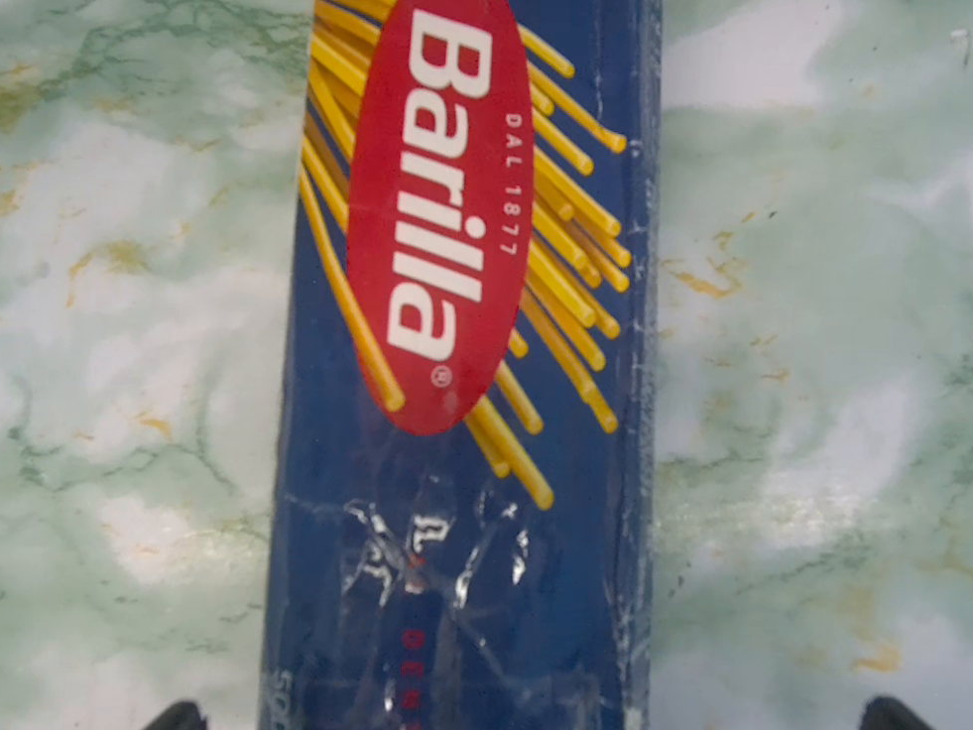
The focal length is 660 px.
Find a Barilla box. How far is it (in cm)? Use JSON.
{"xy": [453, 697], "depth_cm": 10.2}
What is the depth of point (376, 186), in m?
0.117
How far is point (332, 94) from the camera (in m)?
0.125
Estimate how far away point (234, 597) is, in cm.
14.9
